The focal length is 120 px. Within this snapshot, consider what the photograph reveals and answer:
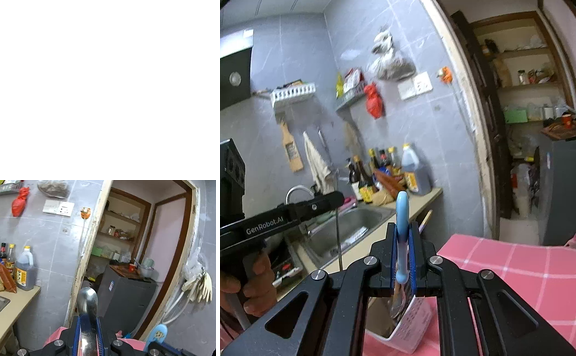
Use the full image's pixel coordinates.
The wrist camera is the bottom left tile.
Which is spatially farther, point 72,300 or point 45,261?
point 72,300

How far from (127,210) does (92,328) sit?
7.134 feet

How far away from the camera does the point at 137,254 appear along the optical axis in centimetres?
198.5

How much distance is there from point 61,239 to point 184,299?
0.967 meters

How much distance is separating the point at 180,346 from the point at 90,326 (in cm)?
95.0

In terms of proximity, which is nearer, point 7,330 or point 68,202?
point 7,330

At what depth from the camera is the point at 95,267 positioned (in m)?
1.961

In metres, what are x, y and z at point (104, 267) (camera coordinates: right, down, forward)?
(-0.053, -0.013, 1.987)

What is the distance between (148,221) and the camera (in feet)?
6.105

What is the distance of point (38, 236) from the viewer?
603mm

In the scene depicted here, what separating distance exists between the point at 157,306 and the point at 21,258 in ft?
3.485

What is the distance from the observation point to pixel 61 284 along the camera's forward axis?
2.288 ft

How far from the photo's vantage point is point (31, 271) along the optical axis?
57.7 cm

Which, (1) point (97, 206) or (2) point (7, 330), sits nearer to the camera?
(2) point (7, 330)

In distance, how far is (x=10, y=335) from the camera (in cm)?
54.0

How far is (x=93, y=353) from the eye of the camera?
8.8 centimetres

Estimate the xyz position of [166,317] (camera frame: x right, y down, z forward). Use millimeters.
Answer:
(510, 380, 873)

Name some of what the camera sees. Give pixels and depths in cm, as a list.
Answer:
- steel spoon (88,301): 11.5 cm
